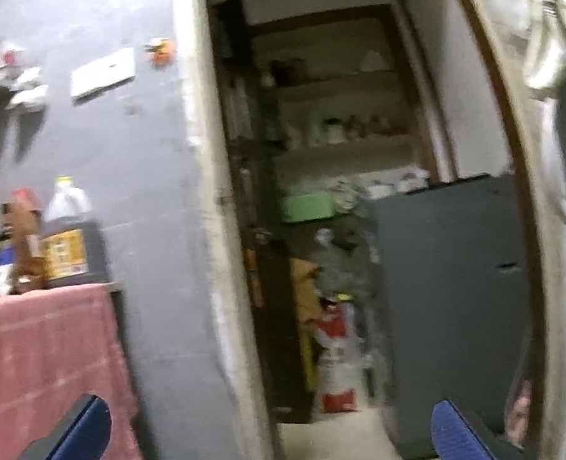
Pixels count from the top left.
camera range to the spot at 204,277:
0.768 m
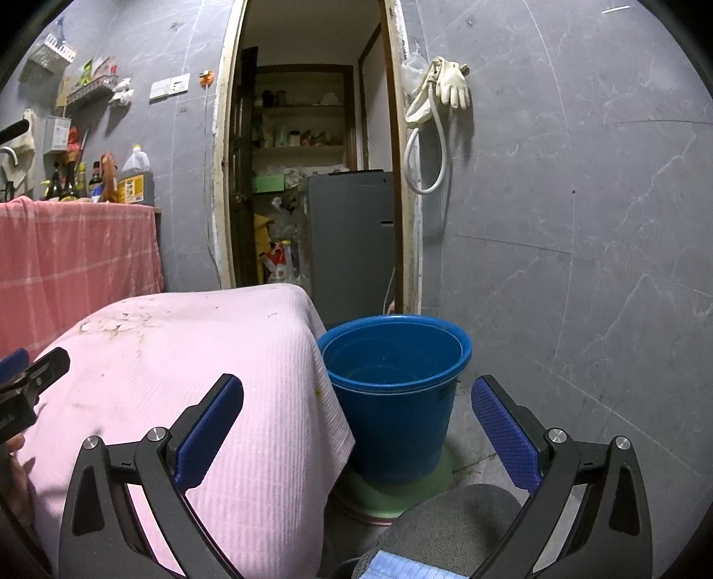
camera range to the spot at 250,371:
0.235 m
